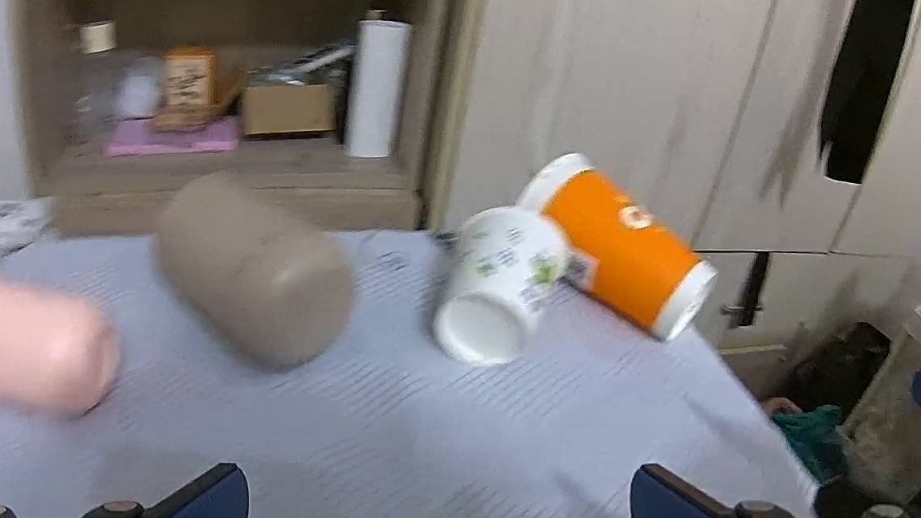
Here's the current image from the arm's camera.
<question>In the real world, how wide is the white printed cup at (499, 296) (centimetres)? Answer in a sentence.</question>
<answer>The real width of the white printed cup at (499, 296) is roughly 6.2 cm.</answer>
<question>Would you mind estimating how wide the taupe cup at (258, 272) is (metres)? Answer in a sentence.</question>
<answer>The taupe cup at (258, 272) is approximately 0.075 m in width.</answer>
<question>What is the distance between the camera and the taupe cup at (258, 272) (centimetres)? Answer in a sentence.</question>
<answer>From where the picture was taken, the taupe cup at (258, 272) is about 27.4 cm away.</answer>
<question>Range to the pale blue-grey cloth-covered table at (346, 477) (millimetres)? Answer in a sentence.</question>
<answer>Looking through the camera, the pale blue-grey cloth-covered table at (346, 477) is about 265 mm away.</answer>
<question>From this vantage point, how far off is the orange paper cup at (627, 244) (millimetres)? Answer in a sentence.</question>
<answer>The estimated depth of the orange paper cup at (627, 244) from the camera is 375 mm.</answer>
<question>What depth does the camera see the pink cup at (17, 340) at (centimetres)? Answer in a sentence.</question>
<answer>The range from the camera to the pink cup at (17, 340) is 22.9 cm.</answer>
